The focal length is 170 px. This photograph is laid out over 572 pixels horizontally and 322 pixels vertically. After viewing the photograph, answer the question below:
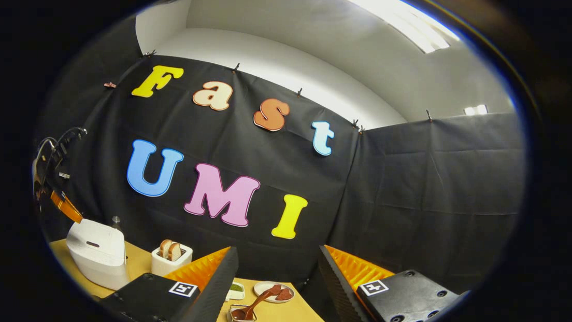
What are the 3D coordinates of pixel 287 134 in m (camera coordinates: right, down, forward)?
(0.010, -0.199, 1.086)

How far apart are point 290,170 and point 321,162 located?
261 millimetres

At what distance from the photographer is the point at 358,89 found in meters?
2.078

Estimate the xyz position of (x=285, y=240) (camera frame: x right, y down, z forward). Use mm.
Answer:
(3, 550, 905)

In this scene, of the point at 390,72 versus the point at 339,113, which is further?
the point at 390,72

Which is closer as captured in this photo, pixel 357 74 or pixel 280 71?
pixel 280 71

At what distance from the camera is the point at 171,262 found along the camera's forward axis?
387mm

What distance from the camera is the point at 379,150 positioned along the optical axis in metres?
1.116

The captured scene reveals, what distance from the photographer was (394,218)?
0.764 meters

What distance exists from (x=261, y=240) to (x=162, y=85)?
1305 millimetres

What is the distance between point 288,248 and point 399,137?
119.1 cm

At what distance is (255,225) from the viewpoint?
33.97 inches

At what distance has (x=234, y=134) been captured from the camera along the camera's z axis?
0.933 m

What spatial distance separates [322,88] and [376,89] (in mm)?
1123

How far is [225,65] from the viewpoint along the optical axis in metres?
1.086

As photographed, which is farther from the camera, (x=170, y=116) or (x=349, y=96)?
(x=349, y=96)

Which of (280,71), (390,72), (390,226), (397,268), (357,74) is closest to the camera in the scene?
(397,268)

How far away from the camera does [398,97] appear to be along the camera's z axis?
75.90 inches

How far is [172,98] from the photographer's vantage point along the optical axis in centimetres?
79.3

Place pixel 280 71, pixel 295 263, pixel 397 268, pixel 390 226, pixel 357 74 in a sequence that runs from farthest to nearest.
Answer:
pixel 357 74, pixel 280 71, pixel 295 263, pixel 390 226, pixel 397 268

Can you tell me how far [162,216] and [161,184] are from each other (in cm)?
20.4

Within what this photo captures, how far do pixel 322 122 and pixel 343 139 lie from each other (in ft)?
0.765

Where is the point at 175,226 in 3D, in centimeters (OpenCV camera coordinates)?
(-60.3, 39.6, 68.8)
